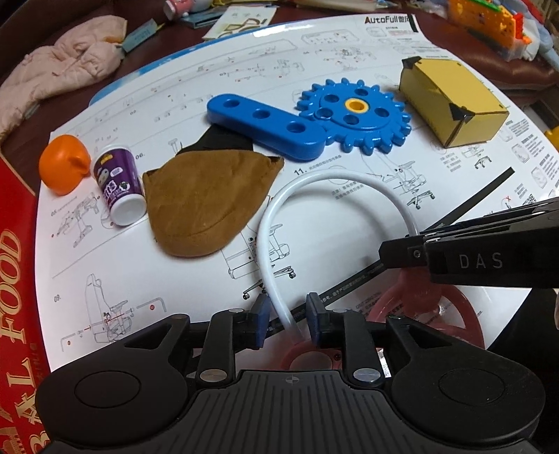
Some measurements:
Operator: What distance separates the surface at (345, 280) from the camera? (Unit: centimetres) Leave out the unit.
Robot: 18.2
Operator: Find the distance between the surface at (403, 169) and the camera. (Unit: centimetres) Leave out the unit.
Robot: 22.6
Operator: How far into the scene is the surface at (377, 74), counting from the camera? (Unit: centimetres) Leave out the unit.
Robot: 30.2
Operator: So how far away from us is the surface at (177, 208) in this picture? (Unit: centimetres) Leave out the unit.
Robot: 17.3
Operator: Give me the difference in range between the surface at (407, 95) and the surface at (164, 331), the first being farther. (Unit: centimetres) Leave out the unit.
Robot: 17.7
